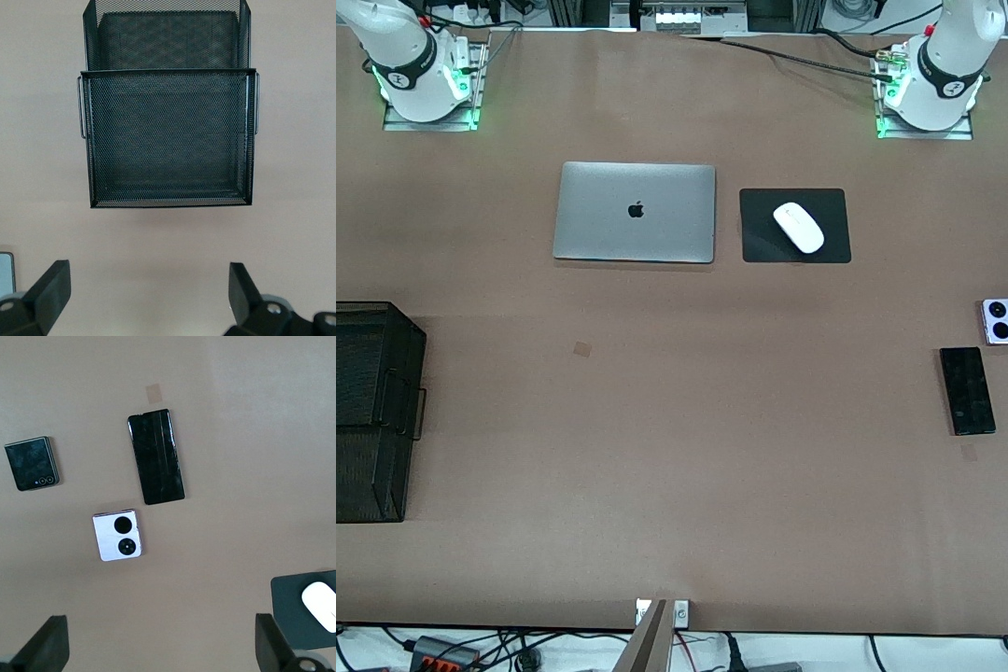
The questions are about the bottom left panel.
Operator: Between point <294, 630> and the long slim black slab at <157, 458>, how far is it, in centimeters?
Robot: 42.3 cm
Operator: Tell me the distance from the viewpoint to the white mouse at <327, 606>. I need it in centimeters.
Robot: 57.4 cm
Operator: Does point <7, 344> lie beyond 40 cm of the camera? Write 1 for yes and 0 for no.
Robot: 1
Operator: Find out if point <314, 543> is farther than 40 cm from the camera
Write 1 for yes and 0 for no.
Robot: 1
Operator: Quick one: depth of the long slim black slab at <157, 458>, in centimeters?
Robot: 54.7 cm
Operator: what depth is point <156, 393> at
I need it in centimeters.
Robot: 53.4 cm
Operator: What is the depth value of point <140, 369>, in centimeters?
Robot: 52.7 cm
Operator: Check: point <21, 360> nearer than 26 cm to camera? Write 1 for yes and 0 for no.
Robot: 0
